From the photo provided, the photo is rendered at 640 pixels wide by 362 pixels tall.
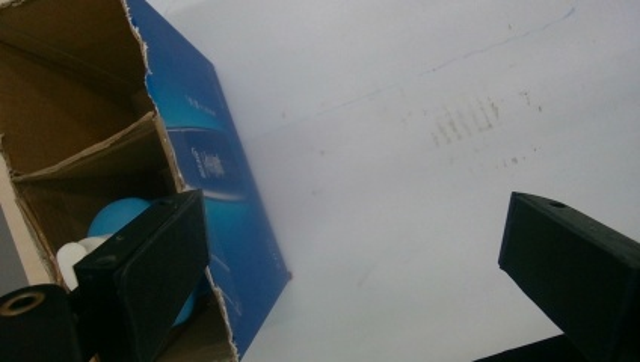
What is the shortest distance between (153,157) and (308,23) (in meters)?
0.206

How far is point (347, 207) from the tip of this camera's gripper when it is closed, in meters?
0.226

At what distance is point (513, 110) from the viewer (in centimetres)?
32.5

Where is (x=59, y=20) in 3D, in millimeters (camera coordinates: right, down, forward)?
(-175, -108, 218)

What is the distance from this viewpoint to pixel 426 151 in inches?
13.05

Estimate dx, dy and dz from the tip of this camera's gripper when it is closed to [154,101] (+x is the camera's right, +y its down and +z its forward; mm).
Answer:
(-101, -52, 67)

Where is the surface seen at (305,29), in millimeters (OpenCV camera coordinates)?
(-15, -159, 342)

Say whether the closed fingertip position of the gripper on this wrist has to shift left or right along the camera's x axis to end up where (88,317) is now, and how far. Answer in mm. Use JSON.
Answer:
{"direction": "left", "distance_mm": 52}

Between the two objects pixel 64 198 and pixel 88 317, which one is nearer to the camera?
pixel 88 317

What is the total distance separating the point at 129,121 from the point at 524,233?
353mm

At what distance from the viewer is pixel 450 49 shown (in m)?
0.330

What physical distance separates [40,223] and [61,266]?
0.246ft

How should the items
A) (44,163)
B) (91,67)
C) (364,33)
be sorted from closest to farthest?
(44,163) < (91,67) < (364,33)

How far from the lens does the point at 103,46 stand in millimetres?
258

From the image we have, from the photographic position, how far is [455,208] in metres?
0.329

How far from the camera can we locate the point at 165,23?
0.795 ft

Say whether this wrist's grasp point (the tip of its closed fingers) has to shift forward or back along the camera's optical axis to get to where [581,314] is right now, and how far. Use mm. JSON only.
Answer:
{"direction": "back", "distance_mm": 43}

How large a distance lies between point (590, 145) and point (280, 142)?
0.308 metres

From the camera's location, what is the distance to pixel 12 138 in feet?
0.652

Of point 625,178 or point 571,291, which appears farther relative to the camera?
point 625,178

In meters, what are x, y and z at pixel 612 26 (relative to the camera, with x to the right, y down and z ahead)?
(0.284, -0.151, 0.318)

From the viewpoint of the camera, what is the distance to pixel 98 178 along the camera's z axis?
0.253m

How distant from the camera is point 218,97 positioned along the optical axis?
0.317 metres

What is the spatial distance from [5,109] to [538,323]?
466 mm

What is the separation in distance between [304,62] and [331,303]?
25.3cm

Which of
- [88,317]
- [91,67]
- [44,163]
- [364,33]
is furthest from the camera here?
[364,33]
